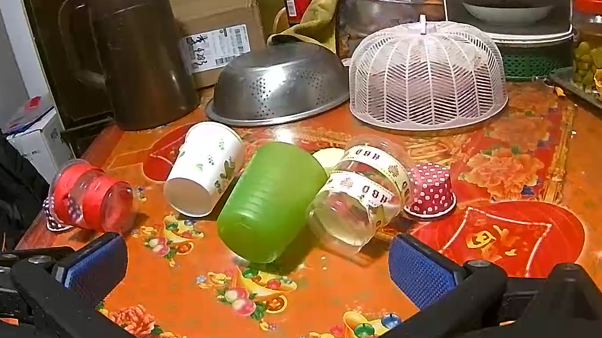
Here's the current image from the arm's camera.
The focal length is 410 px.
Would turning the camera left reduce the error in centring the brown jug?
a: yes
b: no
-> a
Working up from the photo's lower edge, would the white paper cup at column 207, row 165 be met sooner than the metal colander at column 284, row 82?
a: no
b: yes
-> b
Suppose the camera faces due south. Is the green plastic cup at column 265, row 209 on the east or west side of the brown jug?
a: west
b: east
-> a
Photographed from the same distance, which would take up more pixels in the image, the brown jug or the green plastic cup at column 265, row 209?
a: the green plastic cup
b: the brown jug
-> b
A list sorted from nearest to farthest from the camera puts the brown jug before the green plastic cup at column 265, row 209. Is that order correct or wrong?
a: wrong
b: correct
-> a
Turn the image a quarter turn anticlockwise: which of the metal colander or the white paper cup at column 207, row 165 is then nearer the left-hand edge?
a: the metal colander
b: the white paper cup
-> a
